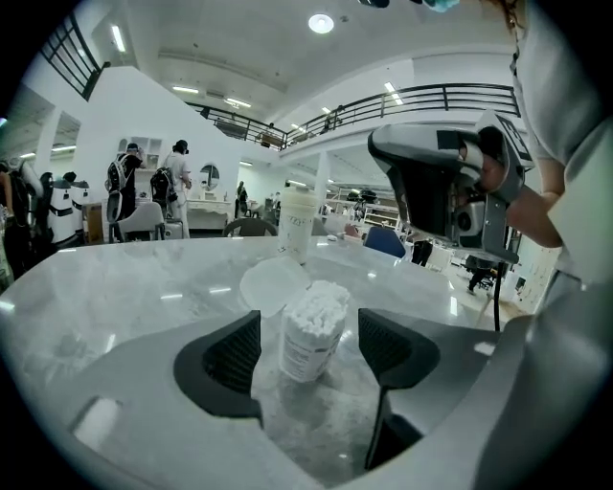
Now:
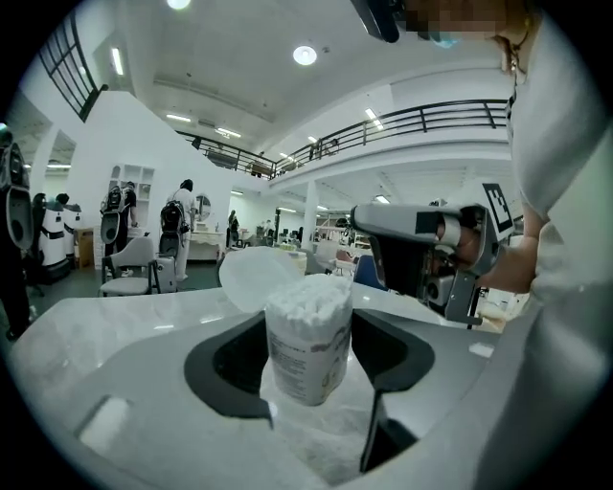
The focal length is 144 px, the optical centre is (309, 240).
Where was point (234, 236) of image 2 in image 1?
[242, 208]
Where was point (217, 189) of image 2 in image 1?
[226, 159]
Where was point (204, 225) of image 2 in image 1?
[212, 194]
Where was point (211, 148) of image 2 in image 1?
[220, 118]
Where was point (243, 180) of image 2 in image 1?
[253, 150]
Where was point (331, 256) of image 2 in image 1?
[340, 229]
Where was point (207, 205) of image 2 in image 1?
[216, 174]
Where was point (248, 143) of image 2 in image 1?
[259, 113]
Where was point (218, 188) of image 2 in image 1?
[227, 158]
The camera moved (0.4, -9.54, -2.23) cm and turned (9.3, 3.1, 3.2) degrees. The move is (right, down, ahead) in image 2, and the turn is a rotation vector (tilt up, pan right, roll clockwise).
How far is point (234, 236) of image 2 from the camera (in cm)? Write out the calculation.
In image 1: (242, 208)
Lens distortion: small
Corrected for the turn = (242, 208) rotated by (-9.3, -3.1, -3.2) degrees = (233, 235)
Disparity in x = 233 − 234 = -1 px, too small to triangulate
Depth by eye ≈ 497.1 cm
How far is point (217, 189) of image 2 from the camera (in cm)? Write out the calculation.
In image 1: (226, 159)
Lens distortion: too large to triangulate
Depth by eye ≈ 291.2 cm
